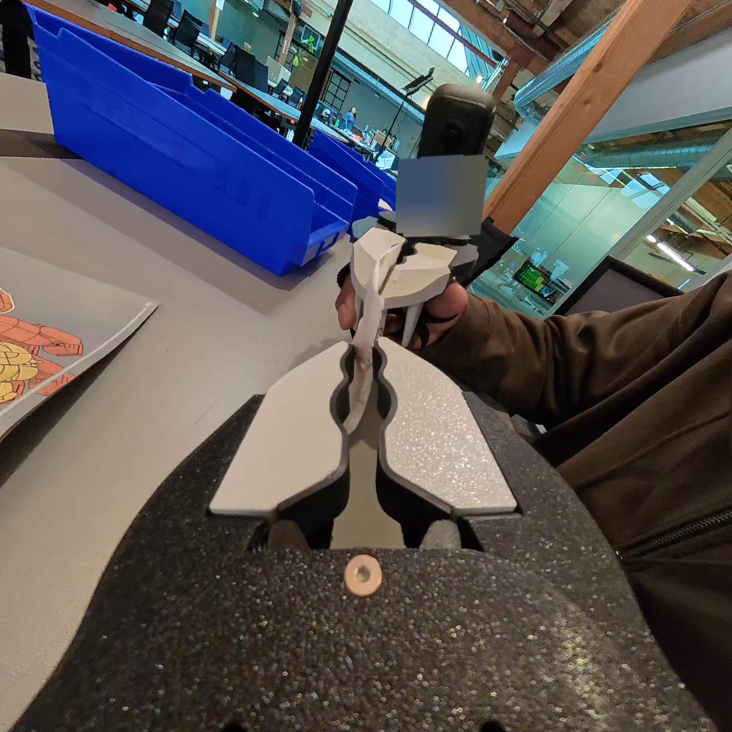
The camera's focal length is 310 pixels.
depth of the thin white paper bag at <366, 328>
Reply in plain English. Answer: The distance between the lens and the thin white paper bag at <366, 328> is 131mm.
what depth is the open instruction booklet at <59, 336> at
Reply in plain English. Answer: Seen from the camera, the open instruction booklet at <59, 336> lies at a depth of 164mm.
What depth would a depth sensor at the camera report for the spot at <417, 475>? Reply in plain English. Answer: From the viewpoint of this photo, the spot at <417, 475> is 71mm away.
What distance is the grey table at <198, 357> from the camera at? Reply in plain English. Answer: From the viewpoint of this photo, the grey table at <198, 357> is 214mm away.
